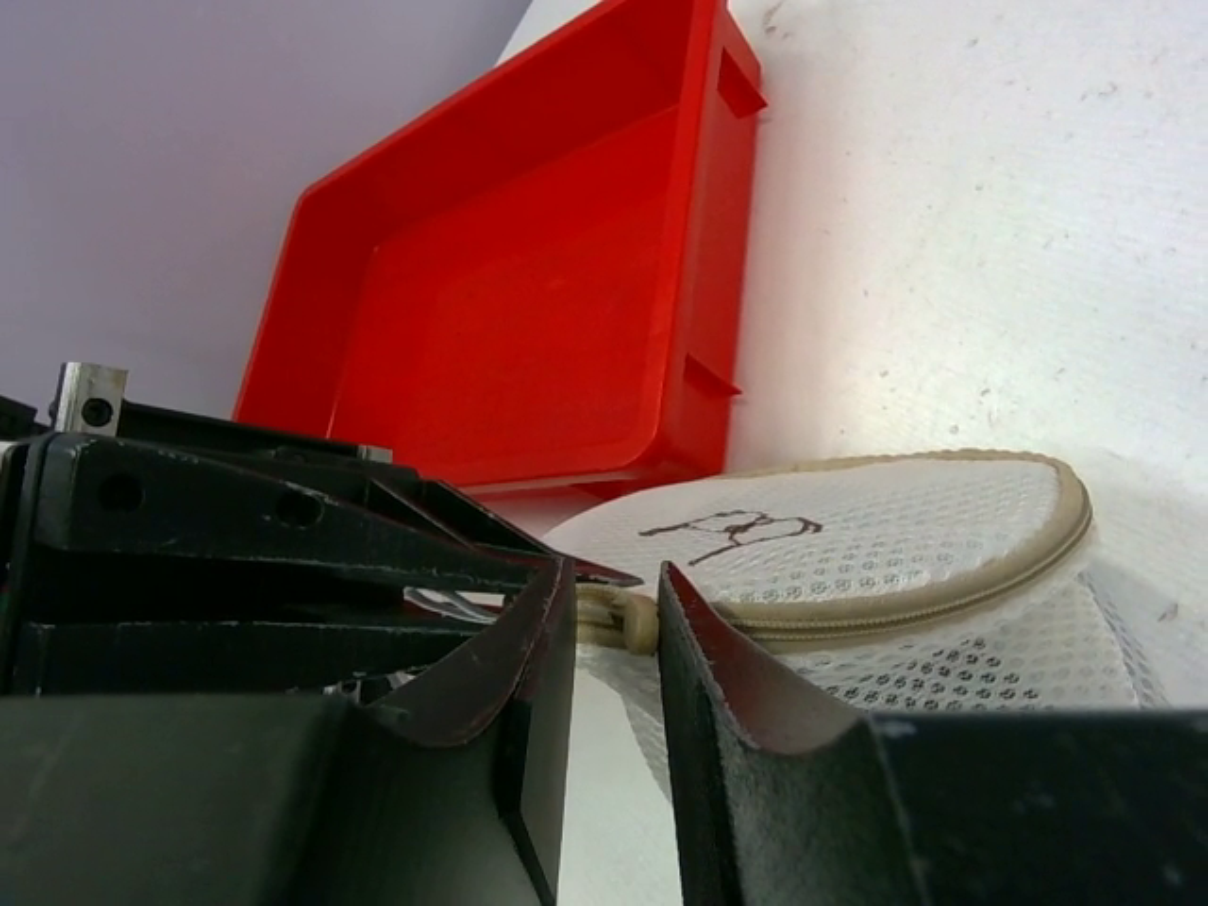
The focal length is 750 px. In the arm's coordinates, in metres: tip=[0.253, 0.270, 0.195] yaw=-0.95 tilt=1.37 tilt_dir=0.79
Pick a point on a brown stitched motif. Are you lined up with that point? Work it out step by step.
Brown stitched motif: at (744, 527)
Where the gripper would land if lowered straight down: (927, 671)
Error right in the picture: about -0.005 m
Error up in the picture: about 0.024 m
Picture right, in the arm's axes = (cos(yaw), sin(yaw)) = (cos(-0.95), sin(-0.95)) = (0.582, -0.813)
Picture up, in the arm's axes = (-sin(yaw), cos(yaw)) = (0.813, 0.582)
Move = error right * picture right + error up * picture up = -0.005 * (0.582, -0.813) + 0.024 * (0.813, 0.582) = (0.017, 0.018) m
New position = tip + move = (0.253, 0.270) + (0.017, 0.018) = (0.270, 0.288) m
Length of the move = sqrt(0.017^2 + 0.018^2) = 0.025 m
Lined up (within 0.02 m)? 0.025 >= 0.02, so no
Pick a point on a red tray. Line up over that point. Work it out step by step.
Red tray: at (504, 293)
Where the gripper would land if lowered straight down: (927, 671)
Error right in the picture: about -0.244 m
Error up in the picture: about 0.288 m
Picture right, in the arm's axes = (cos(yaw), sin(yaw)) = (cos(-0.95), sin(-0.95)) = (0.582, -0.813)
Picture up, in the arm's axes = (-sin(yaw), cos(yaw)) = (0.813, 0.582)
Move = error right * picture right + error up * picture up = -0.244 * (0.582, -0.813) + 0.288 * (0.813, 0.582) = (0.092, 0.366) m
New position = tip + move = (0.253, 0.270) + (0.092, 0.366) = (0.345, 0.636) m
Length of the move = sqrt(0.092^2 + 0.366^2) = 0.377 m
Lined up before the move (within 0.02 m)? 0.377 >= 0.02, so no
